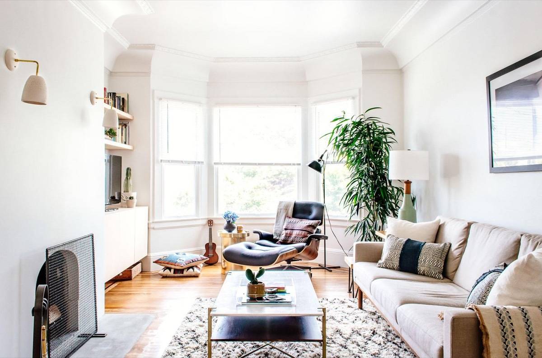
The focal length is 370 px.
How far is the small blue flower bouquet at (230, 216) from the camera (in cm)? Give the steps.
Edge pixels: (222, 217), (239, 217)
Physical size ≈ 21.7 cm
Size in pixels = 239 − 222 = 17 px
Distance = focal length × physical size / size in pixels = 370 × 21.7 / 17 = 472.3 cm
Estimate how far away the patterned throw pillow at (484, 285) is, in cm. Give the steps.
Edge pixels: (505, 263), (466, 307)
Physical size ≈ 32.5 cm
Size in pixels = √((505 − 466)² + (307 − 263)²) = 59 px
Distance = focal length × physical size / size in pixels = 370 × 32.5 / 59 = 203.8 cm
